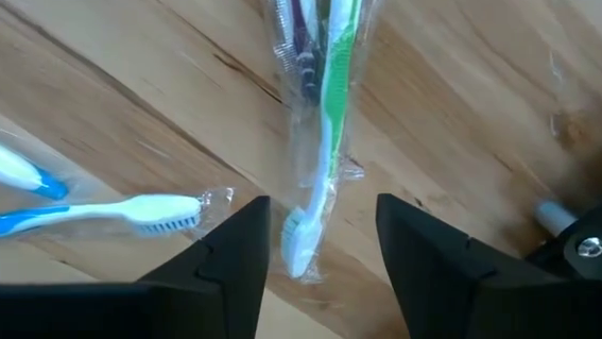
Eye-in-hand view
If a text caption were centered exactly between the green-handled toothbrush at column 324, row 116 and the blue-handled toothbrush at column 79, row 217, on which side of the caption would the blue-handled toothbrush at column 79, row 217 be: right or left?
Left
If the blue-handled toothbrush at column 79, row 217 rolls and bumps the green-handled toothbrush at column 324, row 116, does the green-handled toothbrush at column 324, row 116 get pushed right or left as the camera sees it?
Right
